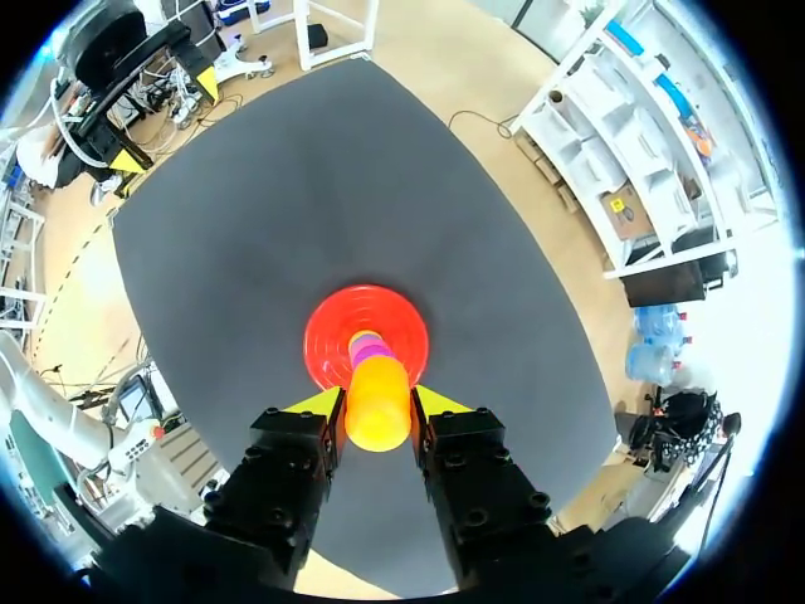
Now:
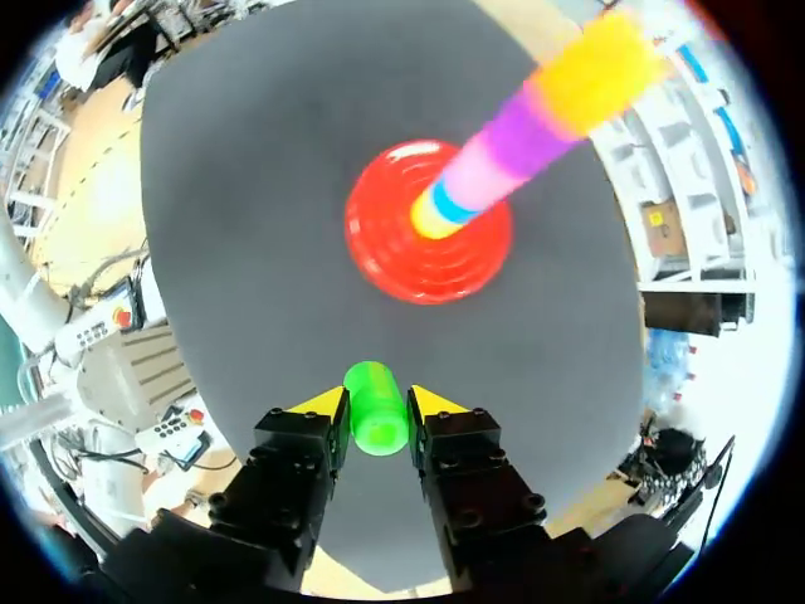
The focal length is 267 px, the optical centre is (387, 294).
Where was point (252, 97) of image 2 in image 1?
[208, 254]
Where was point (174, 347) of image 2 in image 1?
[198, 439]
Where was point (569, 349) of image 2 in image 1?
[510, 405]
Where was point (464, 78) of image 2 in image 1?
[382, 191]
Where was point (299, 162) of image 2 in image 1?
[263, 319]
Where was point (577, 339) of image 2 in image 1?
[517, 395]
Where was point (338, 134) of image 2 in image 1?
[285, 288]
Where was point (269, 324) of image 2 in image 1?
hidden
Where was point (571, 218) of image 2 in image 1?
[497, 300]
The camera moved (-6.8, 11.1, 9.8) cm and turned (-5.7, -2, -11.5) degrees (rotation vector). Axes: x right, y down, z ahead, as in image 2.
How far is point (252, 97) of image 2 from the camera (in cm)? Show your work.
Match in image 1: (208, 254)
Lens distortion: too large to triangulate
Estimated depth ≈ 24.7 cm
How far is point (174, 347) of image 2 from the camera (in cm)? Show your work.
Match in image 1: (198, 439)
Lens distortion: too large to triangulate
Estimated depth ≈ 42.4 cm
